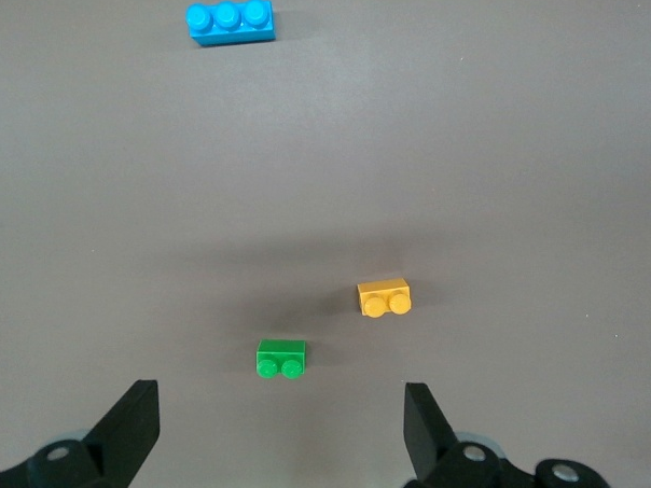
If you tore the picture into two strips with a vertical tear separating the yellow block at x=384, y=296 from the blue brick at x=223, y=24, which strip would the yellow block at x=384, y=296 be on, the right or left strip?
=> right
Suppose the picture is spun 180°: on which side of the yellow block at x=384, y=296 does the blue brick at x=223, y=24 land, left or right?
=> right
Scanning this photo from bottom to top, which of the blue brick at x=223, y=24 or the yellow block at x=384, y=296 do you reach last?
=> the blue brick
